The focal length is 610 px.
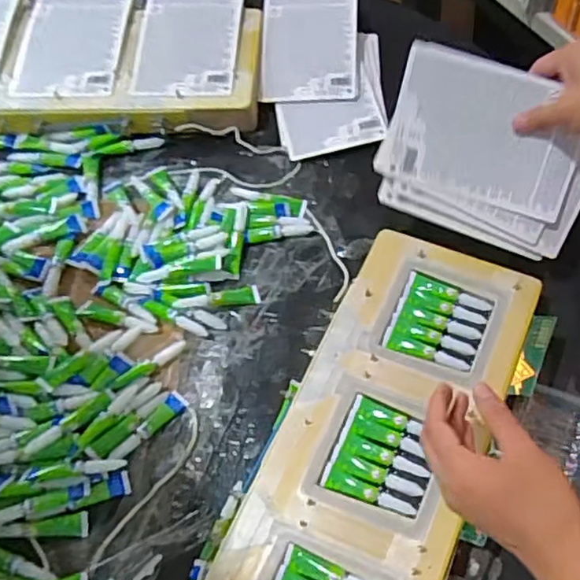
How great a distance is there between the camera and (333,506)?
0.485 m

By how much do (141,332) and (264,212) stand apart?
0.579 ft

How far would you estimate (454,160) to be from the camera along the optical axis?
0.555 m

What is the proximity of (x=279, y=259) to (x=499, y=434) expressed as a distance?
1.115 ft

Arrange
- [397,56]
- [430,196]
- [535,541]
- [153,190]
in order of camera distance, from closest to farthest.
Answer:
[535,541] → [430,196] → [153,190] → [397,56]

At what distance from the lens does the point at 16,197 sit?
721 millimetres

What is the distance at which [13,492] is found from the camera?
55.0 cm

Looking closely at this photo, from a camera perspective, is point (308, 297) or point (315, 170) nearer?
point (308, 297)

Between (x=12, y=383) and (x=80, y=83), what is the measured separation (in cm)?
36.2

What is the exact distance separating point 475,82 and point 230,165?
29.9 centimetres

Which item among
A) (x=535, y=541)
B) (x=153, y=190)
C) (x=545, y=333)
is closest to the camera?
(x=535, y=541)

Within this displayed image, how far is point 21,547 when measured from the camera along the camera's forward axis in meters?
0.539

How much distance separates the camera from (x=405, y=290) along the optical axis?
1.880 ft

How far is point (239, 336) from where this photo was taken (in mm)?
615

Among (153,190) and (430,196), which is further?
(153,190)

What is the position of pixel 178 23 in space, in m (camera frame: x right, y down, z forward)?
(-0.122, -0.307, 0.768)

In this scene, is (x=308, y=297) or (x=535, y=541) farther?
(x=308, y=297)

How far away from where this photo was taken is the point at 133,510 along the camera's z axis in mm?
546

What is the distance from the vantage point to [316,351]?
567 millimetres

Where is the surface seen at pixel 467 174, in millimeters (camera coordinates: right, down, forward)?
(165, -106, 552)

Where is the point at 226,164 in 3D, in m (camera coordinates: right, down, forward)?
(-0.066, -0.140, 0.727)

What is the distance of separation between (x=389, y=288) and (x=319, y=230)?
121mm

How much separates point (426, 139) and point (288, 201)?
174 mm
